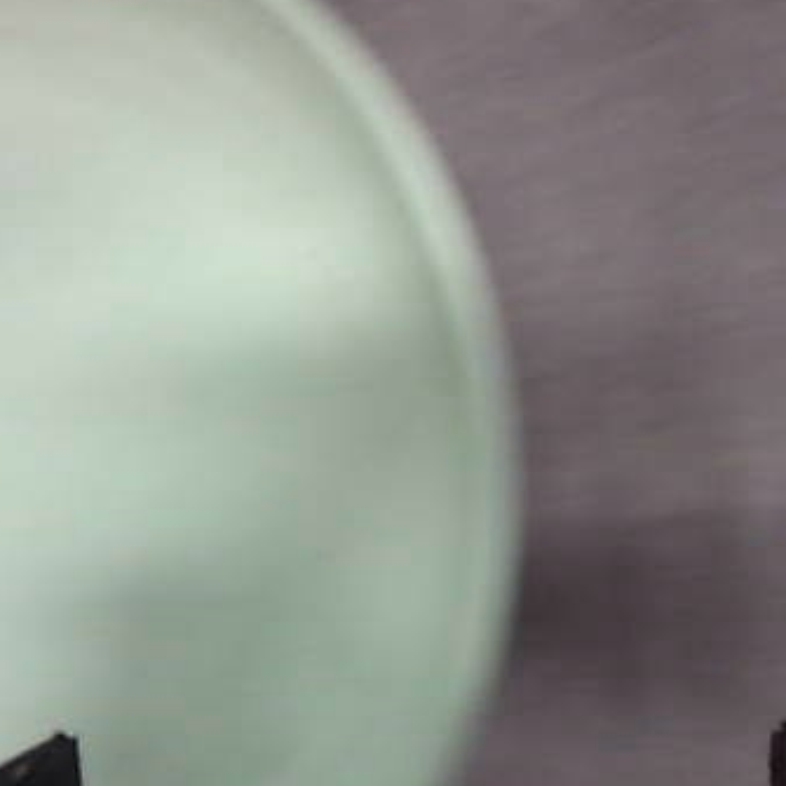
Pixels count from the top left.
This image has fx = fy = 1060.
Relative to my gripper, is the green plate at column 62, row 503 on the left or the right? Left.
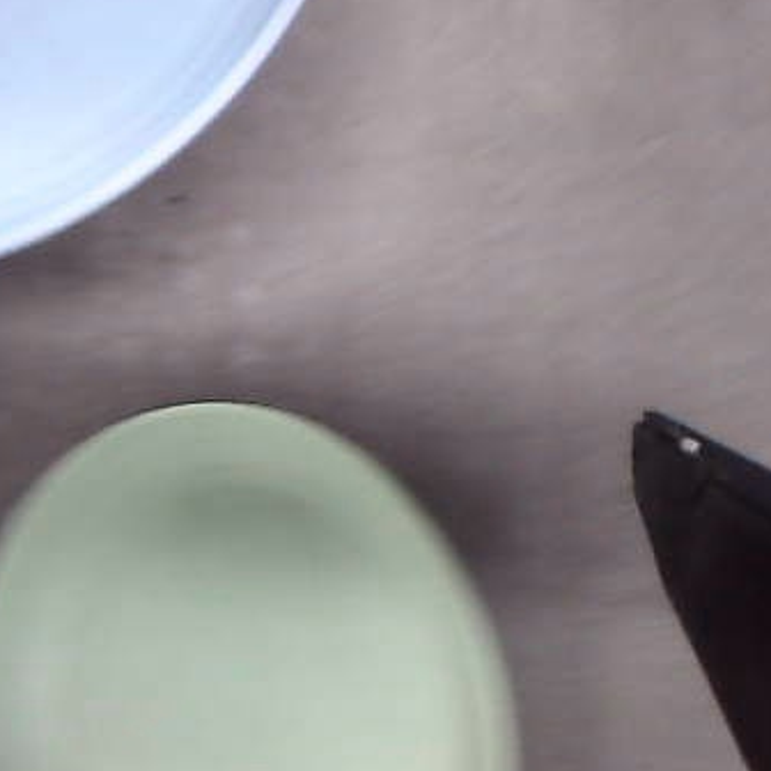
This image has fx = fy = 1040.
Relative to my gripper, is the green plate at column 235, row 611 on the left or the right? Left.
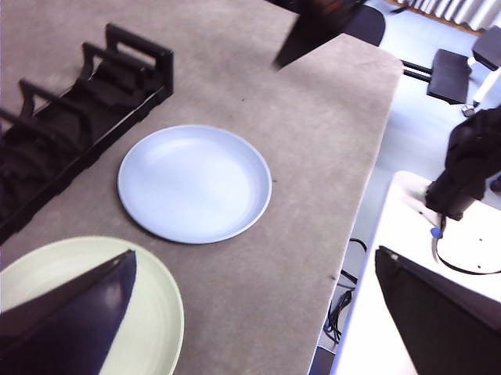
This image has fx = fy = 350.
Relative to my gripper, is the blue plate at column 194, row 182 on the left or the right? Left.
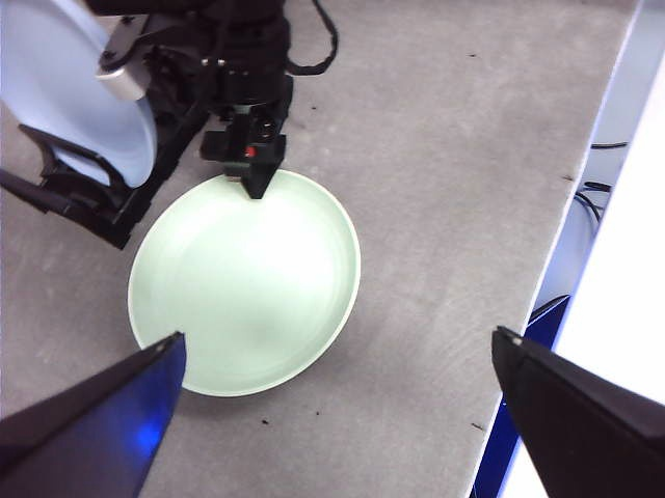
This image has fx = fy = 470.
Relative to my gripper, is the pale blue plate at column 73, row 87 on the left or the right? Left.
